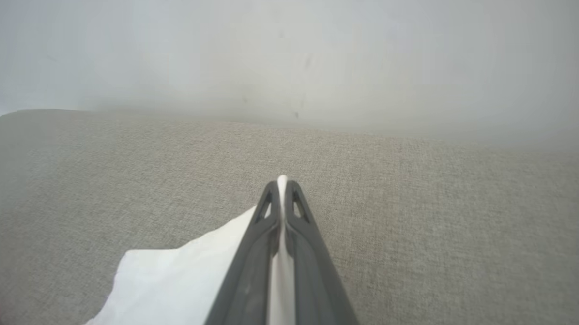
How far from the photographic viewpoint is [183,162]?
14.7 cm

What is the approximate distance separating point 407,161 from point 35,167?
0.24 m

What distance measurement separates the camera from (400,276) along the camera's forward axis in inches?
3.97

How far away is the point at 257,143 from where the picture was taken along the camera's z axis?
158 mm

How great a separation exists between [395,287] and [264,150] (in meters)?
0.10

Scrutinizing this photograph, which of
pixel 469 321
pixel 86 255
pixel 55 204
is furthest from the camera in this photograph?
pixel 55 204

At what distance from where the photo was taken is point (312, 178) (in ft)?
0.45

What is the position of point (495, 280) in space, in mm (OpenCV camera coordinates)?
(91, 52, 98)

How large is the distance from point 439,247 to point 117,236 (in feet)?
0.52

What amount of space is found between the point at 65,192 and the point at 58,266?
0.05 m

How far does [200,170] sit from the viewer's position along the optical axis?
0.14 m

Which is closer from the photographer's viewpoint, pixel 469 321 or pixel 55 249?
pixel 469 321

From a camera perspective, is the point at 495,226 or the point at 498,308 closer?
the point at 498,308

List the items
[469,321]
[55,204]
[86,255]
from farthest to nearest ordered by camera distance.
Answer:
[55,204] > [86,255] > [469,321]

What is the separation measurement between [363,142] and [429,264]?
81 millimetres

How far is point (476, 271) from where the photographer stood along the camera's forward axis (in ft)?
0.33

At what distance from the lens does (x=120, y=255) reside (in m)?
0.11

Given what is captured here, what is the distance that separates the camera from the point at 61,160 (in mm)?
153

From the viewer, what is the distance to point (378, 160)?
145 mm

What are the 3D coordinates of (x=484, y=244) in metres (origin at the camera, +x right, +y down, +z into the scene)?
(0.094, 0.039, 0.109)

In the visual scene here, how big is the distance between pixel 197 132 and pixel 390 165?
13.2 centimetres

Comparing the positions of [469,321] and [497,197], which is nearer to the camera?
[469,321]

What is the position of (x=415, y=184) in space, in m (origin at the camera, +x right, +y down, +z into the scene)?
(0.072, 0.013, 0.132)
